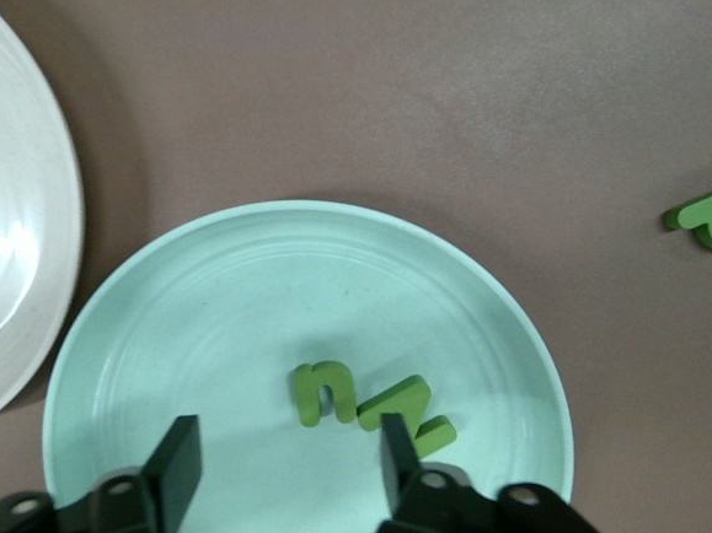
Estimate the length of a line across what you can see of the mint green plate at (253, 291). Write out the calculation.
Actual span ≈ 18.6 cm
Edges: (53, 376), (557, 376)
Apparent span = 557 - 53 = 504 px
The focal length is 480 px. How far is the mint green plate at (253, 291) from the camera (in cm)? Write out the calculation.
Depth = focal length * actual span / apparent span = 480 * 18.6 / 504 = 17.7 cm
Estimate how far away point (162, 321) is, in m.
0.193
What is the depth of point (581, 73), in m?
0.180
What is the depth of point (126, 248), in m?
0.200
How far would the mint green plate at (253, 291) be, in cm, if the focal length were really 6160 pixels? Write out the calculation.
Depth = focal length * actual span / apparent span = 6160 * 18.6 / 504 = 227.3 cm
